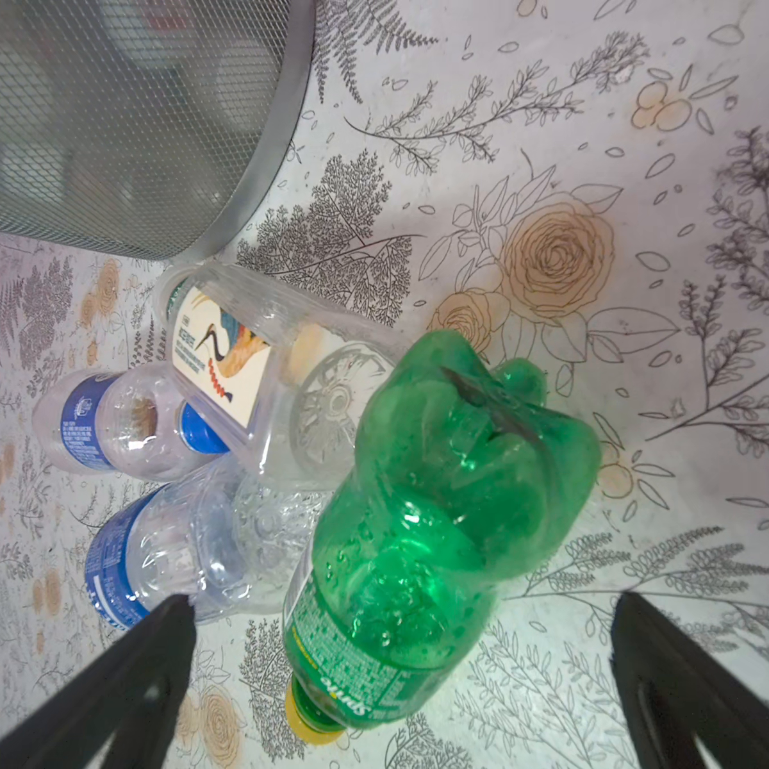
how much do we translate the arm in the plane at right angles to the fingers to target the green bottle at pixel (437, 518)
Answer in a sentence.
Aiming the tool tip at the green bottle at pixel (437, 518) without moving forward requires 0.9 cm right and 1.7 cm up.
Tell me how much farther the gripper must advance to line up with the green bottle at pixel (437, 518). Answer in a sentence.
Looking down the gripper's axis, the fingertips are behind the green bottle at pixel (437, 518) by 1.2 cm.
